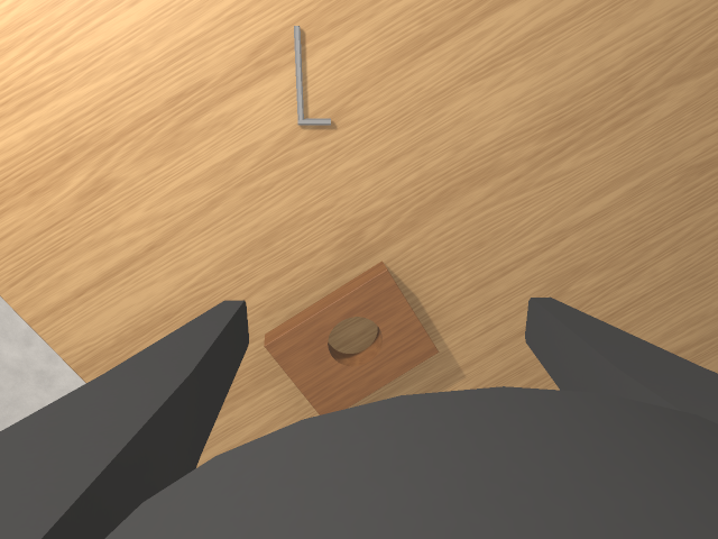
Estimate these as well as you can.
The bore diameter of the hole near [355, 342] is 4.4 centimeters.
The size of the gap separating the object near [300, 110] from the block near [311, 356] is 11.0 centimeters.
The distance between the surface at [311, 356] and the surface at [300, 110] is 18.3 centimeters.
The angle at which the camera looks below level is 69°.
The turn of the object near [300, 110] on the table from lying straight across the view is 90°.
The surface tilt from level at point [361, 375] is 0°.
